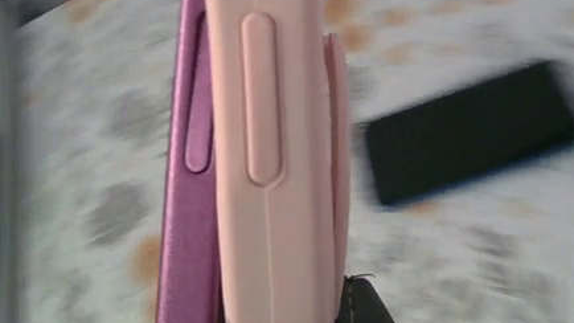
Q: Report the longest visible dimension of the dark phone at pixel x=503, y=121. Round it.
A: 5 inches.
